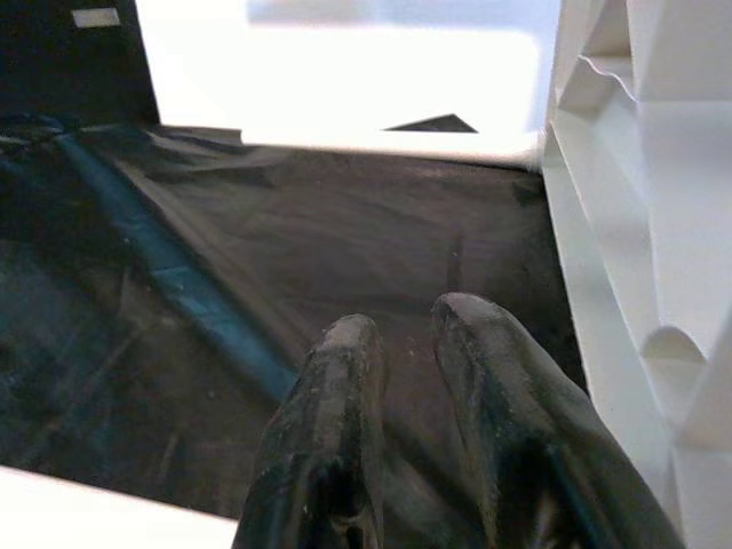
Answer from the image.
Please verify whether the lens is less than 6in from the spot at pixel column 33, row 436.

nope

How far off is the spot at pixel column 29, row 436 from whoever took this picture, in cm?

roughly 22.8cm

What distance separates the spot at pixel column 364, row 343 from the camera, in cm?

roughly 7.9cm

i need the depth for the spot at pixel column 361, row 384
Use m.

roughly 0.069m

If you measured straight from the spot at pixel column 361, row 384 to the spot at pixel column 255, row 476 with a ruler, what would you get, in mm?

roughly 19mm

